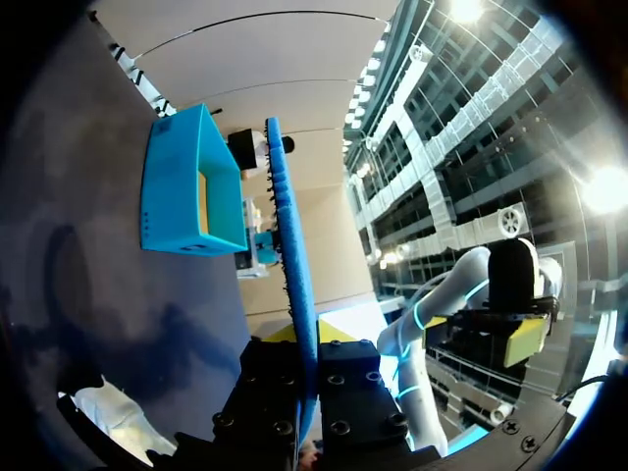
(1) Which of point (447,97) and point (254,242) is at the greater distance from the camera?
Solution: point (447,97)
(2) Given point (460,345) and point (472,172), return the one closer to the camera.
Solution: point (472,172)
(3) depth of point (446,114)
Solution: 3.40 m
(4) What distance separates point (428,178) from the camera?
Solution: 4.32 m
